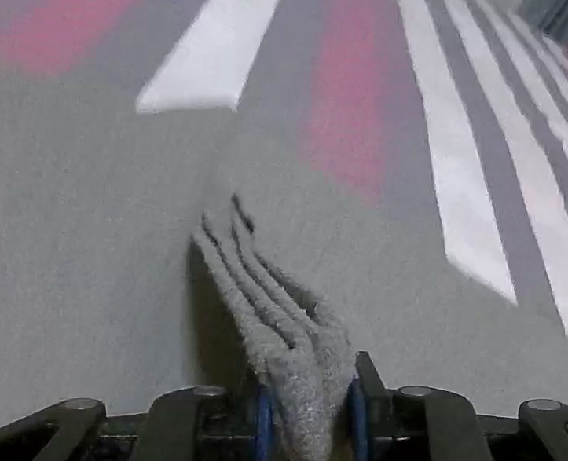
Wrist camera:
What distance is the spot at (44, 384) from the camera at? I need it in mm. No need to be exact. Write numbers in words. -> One hundred ninety-one millimetres.
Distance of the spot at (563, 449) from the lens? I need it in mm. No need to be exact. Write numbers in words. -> Seventy-seven millimetres.
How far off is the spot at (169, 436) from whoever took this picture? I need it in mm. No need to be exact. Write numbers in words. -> Eighty-seven millimetres.
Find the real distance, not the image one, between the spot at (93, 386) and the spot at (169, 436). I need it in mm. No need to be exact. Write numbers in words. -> One hundred twenty-five millimetres.
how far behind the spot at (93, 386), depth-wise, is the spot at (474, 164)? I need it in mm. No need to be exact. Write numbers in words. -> Two hundred ninety-six millimetres.
